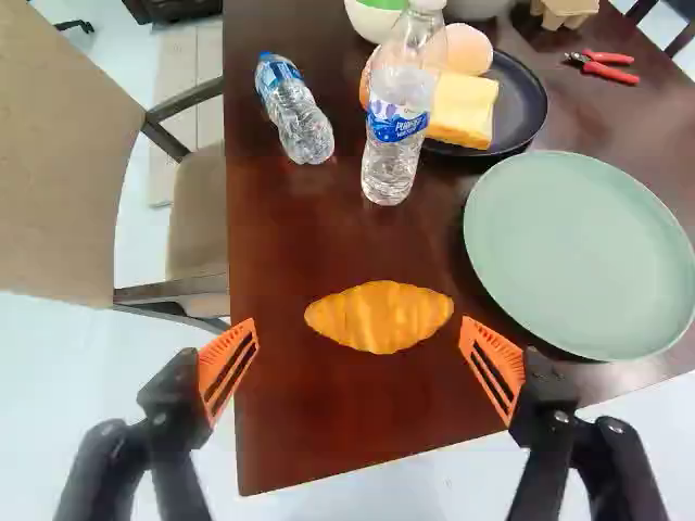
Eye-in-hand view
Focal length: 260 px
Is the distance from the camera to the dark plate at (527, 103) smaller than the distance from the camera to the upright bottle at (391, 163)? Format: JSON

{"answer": false}

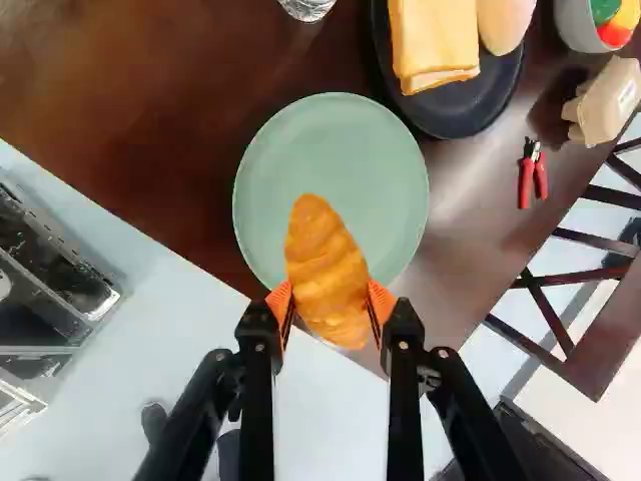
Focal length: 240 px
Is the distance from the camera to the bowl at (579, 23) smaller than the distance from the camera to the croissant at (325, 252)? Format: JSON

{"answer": false}

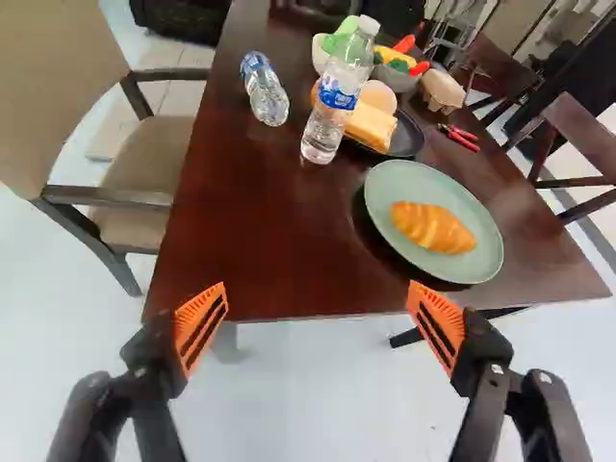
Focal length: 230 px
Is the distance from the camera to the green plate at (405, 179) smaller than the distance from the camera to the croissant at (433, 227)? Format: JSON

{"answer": false}

